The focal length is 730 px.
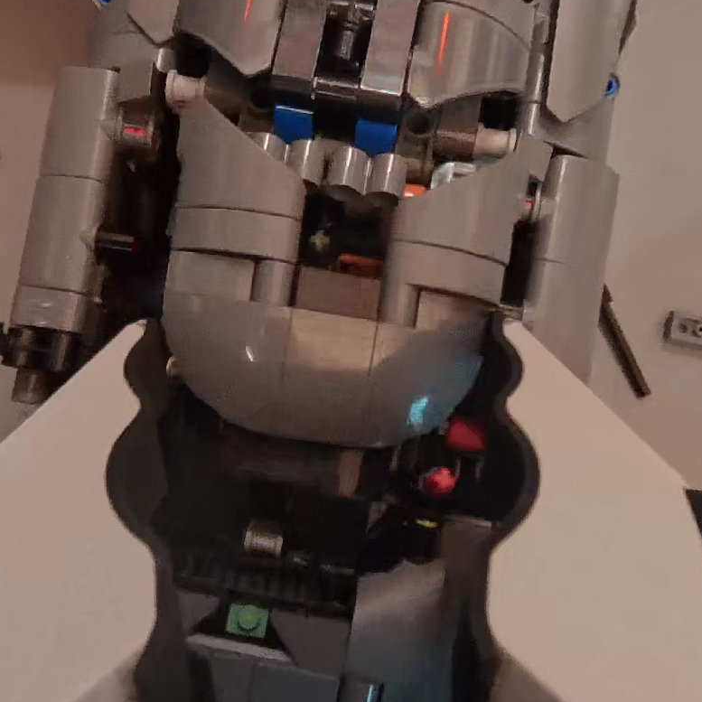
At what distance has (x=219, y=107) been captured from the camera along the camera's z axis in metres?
0.147

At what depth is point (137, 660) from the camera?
0.067 meters

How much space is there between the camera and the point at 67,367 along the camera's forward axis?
0.147 metres

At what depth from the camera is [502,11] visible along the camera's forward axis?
145 millimetres
